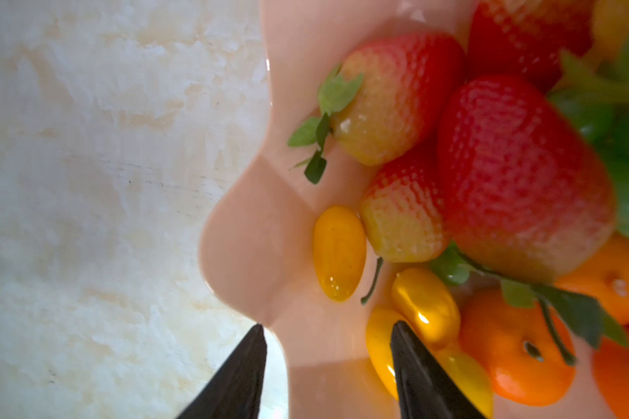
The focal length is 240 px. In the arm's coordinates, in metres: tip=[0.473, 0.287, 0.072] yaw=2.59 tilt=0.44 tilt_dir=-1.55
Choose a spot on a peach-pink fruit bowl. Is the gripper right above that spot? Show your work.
Peach-pink fruit bowl: pixel (248, 236)
Going straight down, the gripper lands at: (343, 307)
Offset right in the image ≈ -0.034 m
Offset up in the image ≈ 0.038 m
Image right, in the arm's axes = (cos(yaw), sin(yaw)) = (cos(2.59), sin(2.59)) = (-0.852, 0.524)
Image up, in the arm's axes = (-sin(yaw), cos(yaw)) = (-0.524, -0.852)
Move = offset right · image right + offset up · image up = -0.034 · (-0.852, 0.524) + 0.038 · (-0.524, -0.852) = (0.009, -0.050) m
Target = tip + move = (0.473, 0.287) + (0.009, -0.050) = (0.482, 0.237) m
Length of the move = √(0.009² + (-0.050)²) = 0.051 m
Lined up (within 0.02 m)? 0.051 ≥ 0.02, so no
